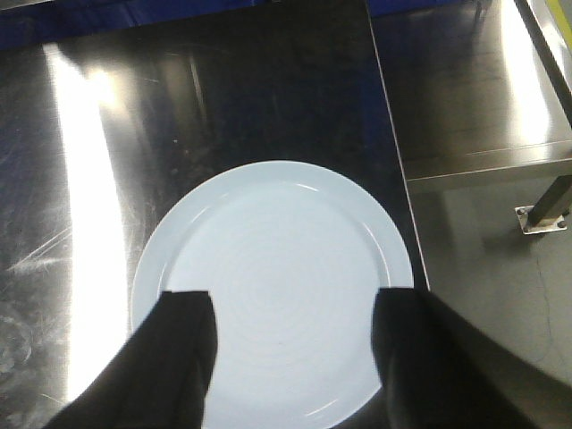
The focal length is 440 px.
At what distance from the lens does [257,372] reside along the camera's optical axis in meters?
0.278

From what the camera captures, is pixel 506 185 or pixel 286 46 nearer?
pixel 286 46

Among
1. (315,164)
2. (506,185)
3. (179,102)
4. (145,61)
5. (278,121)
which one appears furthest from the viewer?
(506,185)

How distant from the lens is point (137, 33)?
1.511ft

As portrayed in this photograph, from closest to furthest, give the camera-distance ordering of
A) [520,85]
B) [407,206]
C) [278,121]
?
1. [407,206]
2. [278,121]
3. [520,85]

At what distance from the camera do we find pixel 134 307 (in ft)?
0.972

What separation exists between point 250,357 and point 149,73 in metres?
0.287

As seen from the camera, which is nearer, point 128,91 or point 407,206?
point 407,206

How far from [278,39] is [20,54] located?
0.279 metres

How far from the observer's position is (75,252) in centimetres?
34.5

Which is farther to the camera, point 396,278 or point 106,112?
point 106,112

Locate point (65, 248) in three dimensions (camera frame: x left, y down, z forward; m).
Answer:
(0.171, 0.039, 0.348)

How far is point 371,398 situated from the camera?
256 mm

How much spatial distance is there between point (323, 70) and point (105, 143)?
0.204 meters

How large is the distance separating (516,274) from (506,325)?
0.128 m

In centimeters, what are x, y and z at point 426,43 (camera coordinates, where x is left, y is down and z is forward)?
(-30.7, -33.7, 97.5)

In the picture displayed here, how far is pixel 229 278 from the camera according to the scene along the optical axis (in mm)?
312

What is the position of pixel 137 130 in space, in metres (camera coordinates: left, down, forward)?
(0.132, -0.061, 0.398)

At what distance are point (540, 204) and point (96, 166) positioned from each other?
3.036 feet

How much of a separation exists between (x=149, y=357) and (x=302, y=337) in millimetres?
211

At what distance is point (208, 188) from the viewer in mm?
332

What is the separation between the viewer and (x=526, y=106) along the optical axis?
0.843 m

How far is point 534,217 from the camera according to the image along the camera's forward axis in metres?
1.016
